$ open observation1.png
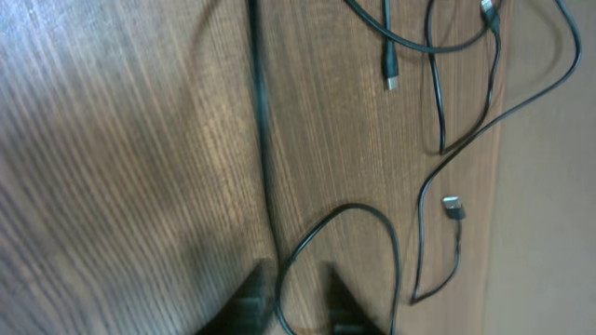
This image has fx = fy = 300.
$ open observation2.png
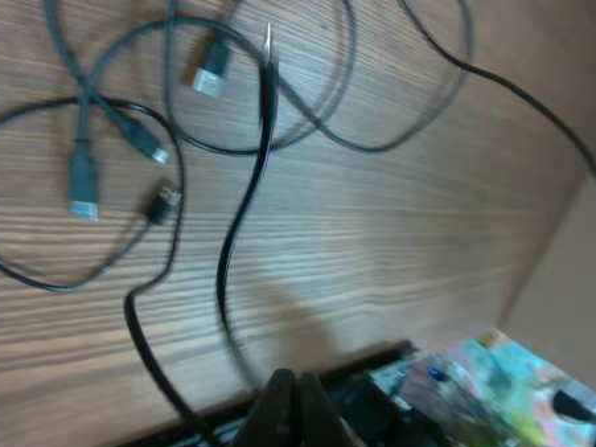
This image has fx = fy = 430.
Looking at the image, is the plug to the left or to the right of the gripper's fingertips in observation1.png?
right

